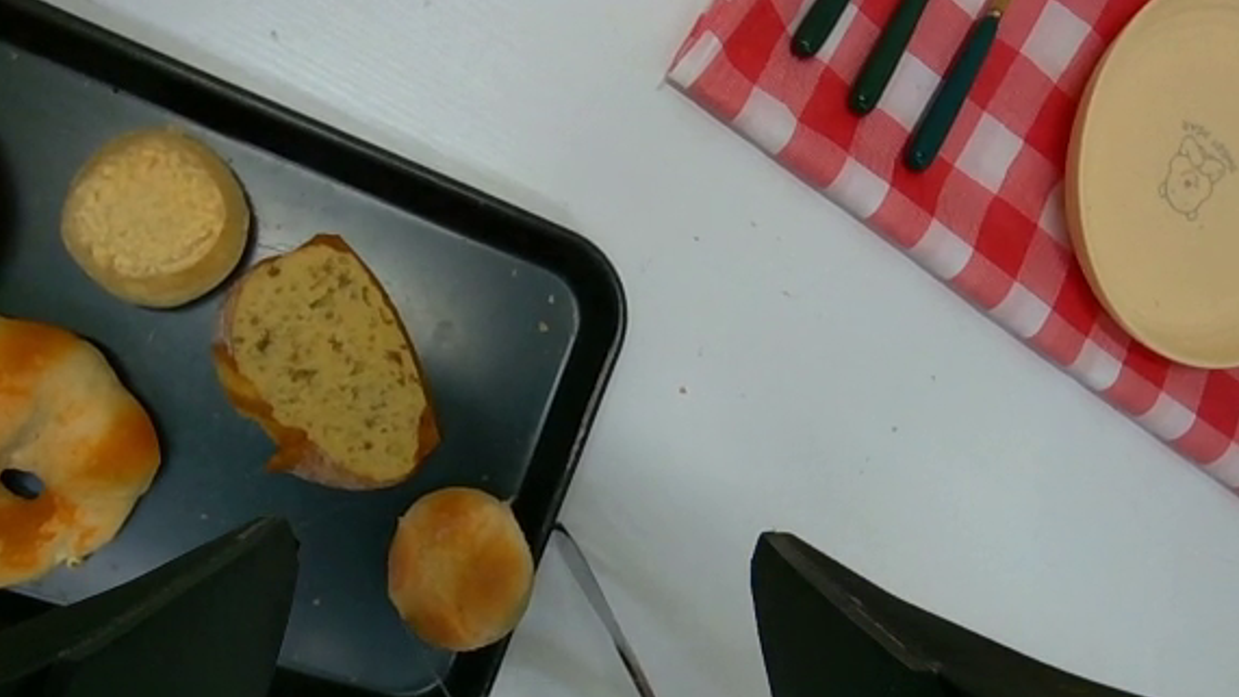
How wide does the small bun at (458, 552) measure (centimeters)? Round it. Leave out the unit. 6
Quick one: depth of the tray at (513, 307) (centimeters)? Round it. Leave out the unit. 38
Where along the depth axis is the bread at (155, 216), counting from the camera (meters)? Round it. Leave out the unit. 0.31
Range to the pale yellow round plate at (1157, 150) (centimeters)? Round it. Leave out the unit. 44
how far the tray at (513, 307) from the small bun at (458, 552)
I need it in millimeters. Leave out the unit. 114
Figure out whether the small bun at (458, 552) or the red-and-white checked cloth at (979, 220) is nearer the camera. small bun
